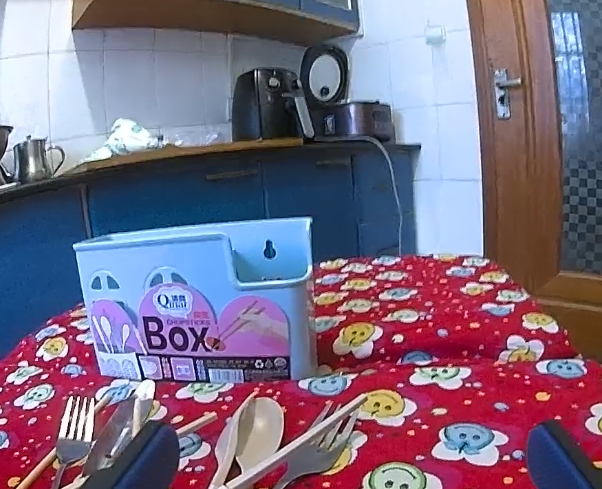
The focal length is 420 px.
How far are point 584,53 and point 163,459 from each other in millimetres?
1537

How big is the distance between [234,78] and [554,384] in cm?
161.6

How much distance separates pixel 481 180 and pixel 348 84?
0.72m

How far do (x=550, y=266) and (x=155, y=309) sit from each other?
1395mm

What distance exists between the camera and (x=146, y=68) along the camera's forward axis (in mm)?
1323

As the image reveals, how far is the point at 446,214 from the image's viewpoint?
5.160 ft

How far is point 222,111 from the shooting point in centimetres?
156.5

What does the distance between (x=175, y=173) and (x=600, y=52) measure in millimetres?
1333

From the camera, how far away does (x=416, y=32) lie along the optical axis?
1.49 m

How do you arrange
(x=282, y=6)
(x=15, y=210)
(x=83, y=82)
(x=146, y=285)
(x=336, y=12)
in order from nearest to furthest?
1. (x=146, y=285)
2. (x=15, y=210)
3. (x=83, y=82)
4. (x=282, y=6)
5. (x=336, y=12)

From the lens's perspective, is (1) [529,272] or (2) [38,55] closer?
(2) [38,55]

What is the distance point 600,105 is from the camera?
1.07 metres

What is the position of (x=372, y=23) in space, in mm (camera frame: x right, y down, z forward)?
(274, -958, 1612)

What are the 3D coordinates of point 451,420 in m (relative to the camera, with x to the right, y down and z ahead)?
(0.081, 0.095, 0.205)

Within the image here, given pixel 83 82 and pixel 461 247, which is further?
pixel 461 247

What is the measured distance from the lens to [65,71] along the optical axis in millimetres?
1118

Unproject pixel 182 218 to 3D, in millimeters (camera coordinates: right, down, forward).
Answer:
(-265, -63, 920)

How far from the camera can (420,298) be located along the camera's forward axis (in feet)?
1.35

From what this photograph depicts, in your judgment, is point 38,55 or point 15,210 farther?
point 38,55

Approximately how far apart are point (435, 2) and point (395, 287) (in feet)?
4.73

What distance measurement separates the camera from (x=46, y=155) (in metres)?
1.04

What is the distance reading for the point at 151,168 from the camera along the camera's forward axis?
2.798ft

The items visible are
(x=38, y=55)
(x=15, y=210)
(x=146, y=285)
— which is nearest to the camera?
(x=146, y=285)
